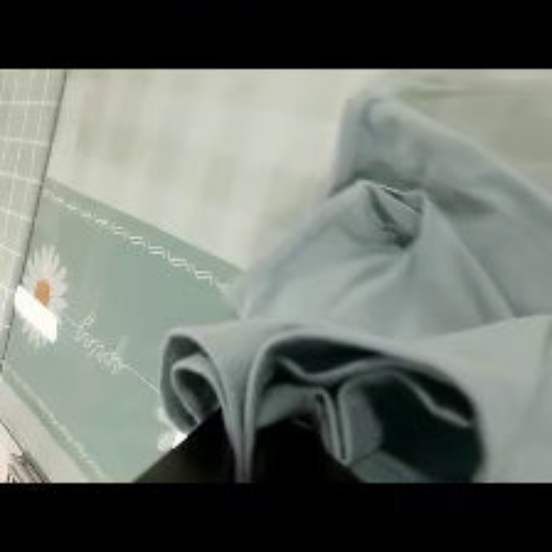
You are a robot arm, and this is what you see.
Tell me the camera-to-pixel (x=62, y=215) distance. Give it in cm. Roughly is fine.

around 69 centimetres

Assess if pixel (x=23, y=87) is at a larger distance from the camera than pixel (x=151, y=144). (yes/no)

yes

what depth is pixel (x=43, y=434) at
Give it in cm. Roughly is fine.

around 69 centimetres

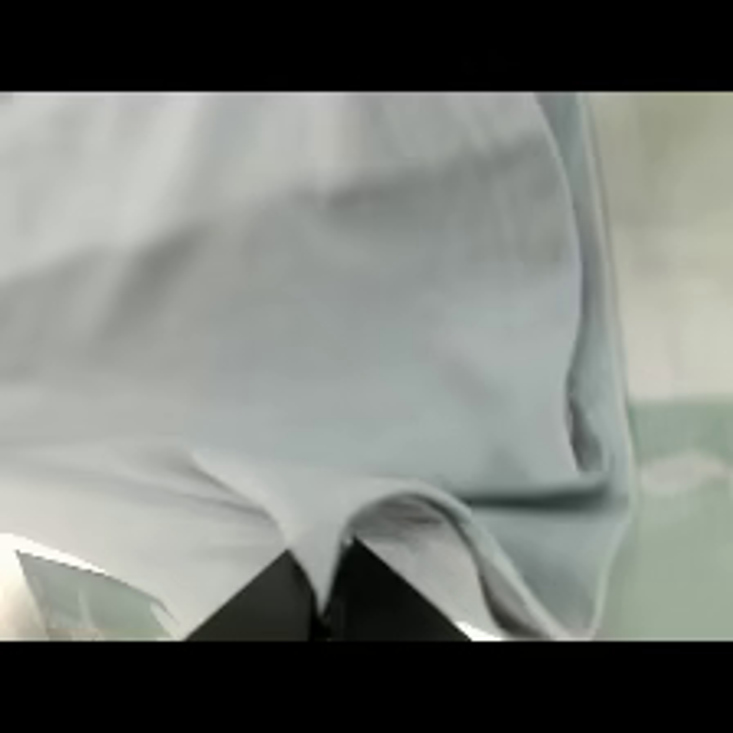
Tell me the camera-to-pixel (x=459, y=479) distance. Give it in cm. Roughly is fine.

around 24 centimetres

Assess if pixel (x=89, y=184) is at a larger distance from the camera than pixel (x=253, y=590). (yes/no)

yes

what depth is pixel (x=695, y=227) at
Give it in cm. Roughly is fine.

around 18 centimetres

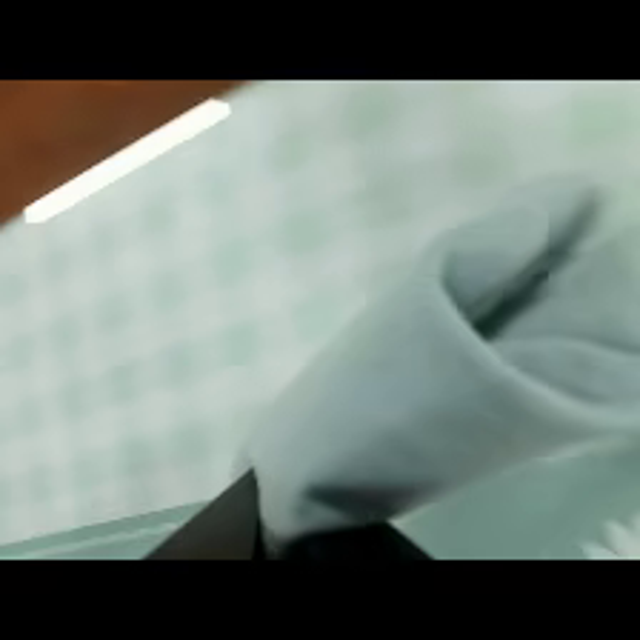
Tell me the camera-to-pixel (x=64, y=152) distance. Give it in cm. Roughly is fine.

around 70 centimetres

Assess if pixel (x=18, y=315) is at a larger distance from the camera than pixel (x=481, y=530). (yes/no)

yes

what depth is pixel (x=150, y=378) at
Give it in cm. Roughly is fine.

around 67 centimetres

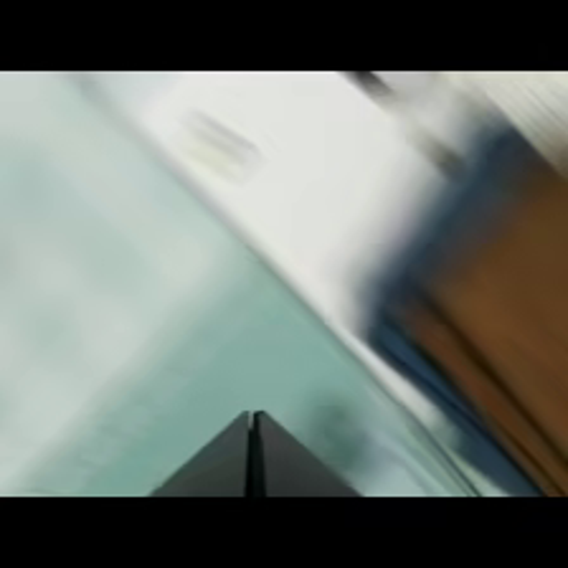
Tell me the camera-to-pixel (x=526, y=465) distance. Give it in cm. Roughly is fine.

around 41 centimetres

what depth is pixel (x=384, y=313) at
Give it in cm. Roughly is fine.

around 43 centimetres

